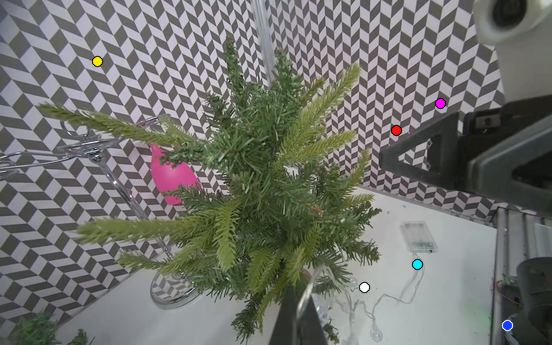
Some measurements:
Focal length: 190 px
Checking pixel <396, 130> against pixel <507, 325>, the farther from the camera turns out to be pixel <396, 130>.
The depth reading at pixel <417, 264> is 39.4 centimetres.
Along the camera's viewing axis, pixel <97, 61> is 40.9 centimetres out.
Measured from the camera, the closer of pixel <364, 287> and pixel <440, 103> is pixel <364, 287>.
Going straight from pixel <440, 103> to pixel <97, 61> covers 76.1 centimetres.
